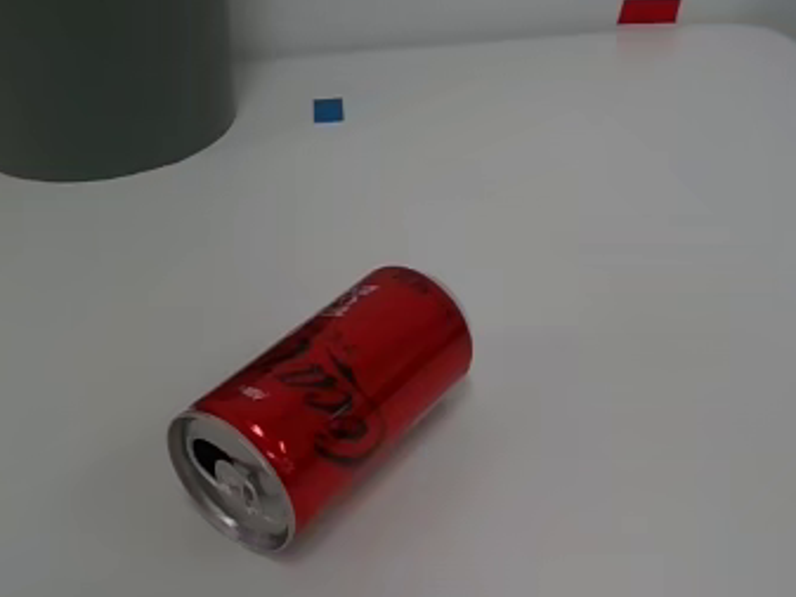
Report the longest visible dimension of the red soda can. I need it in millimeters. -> 111
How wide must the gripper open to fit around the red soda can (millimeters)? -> 50
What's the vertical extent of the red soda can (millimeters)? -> 52
